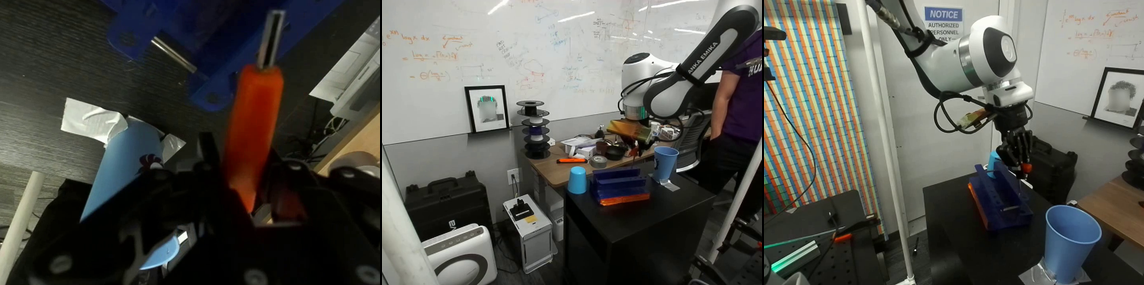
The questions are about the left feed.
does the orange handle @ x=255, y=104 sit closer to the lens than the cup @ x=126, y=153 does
yes
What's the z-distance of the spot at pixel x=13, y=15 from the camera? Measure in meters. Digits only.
0.278
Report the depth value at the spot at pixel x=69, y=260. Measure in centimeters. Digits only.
7.7
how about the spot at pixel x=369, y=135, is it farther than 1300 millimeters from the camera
no
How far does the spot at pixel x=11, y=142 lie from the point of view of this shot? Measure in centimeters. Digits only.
39.1
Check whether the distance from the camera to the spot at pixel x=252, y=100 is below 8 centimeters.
no
